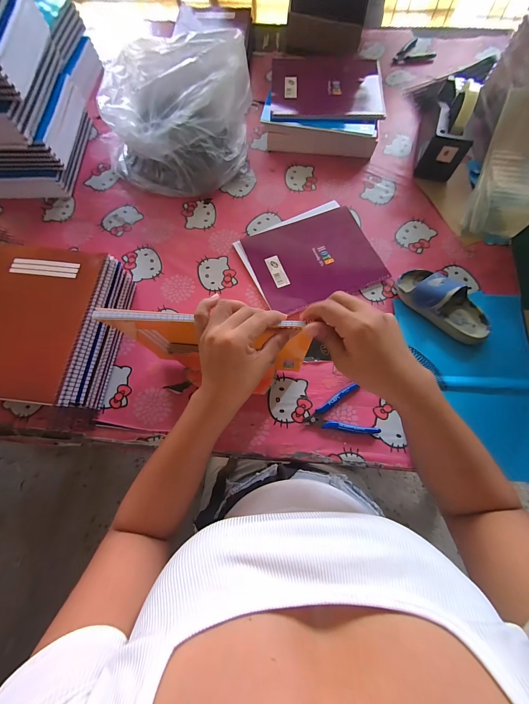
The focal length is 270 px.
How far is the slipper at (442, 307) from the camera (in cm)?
49.4
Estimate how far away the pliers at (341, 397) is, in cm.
45.7
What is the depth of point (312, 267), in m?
0.558
